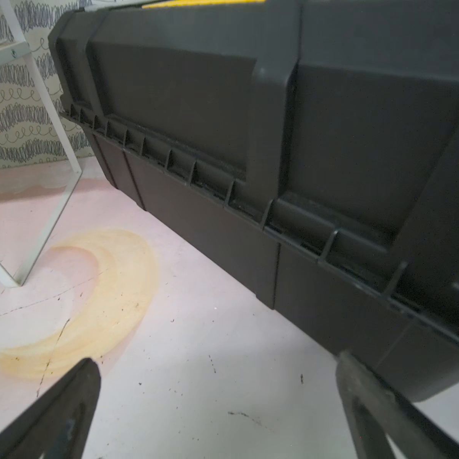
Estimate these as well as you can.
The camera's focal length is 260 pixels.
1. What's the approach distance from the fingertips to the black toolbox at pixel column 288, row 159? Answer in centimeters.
5.3
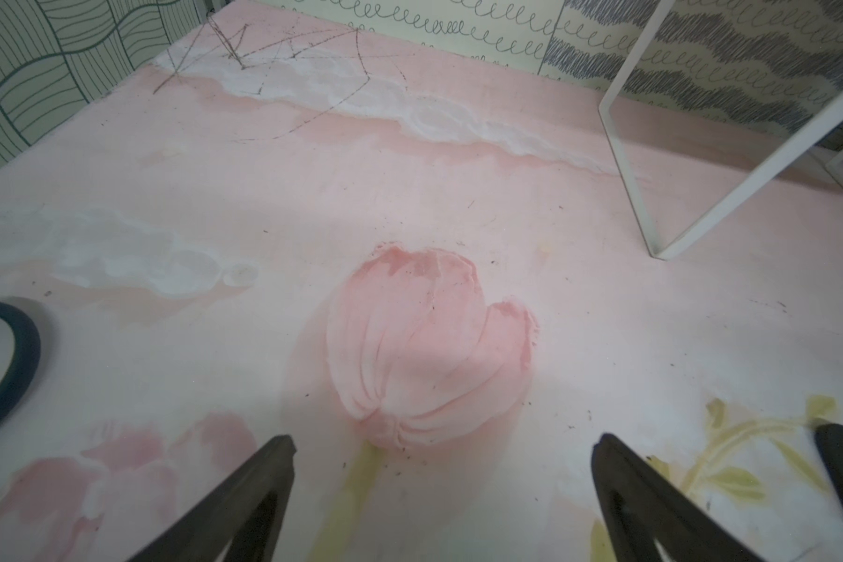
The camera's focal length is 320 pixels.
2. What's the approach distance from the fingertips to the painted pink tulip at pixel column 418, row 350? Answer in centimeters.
6.2
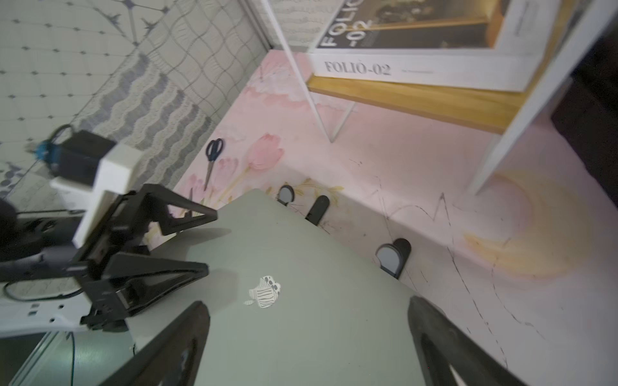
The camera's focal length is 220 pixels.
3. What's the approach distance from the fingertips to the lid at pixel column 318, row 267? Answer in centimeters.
11.9
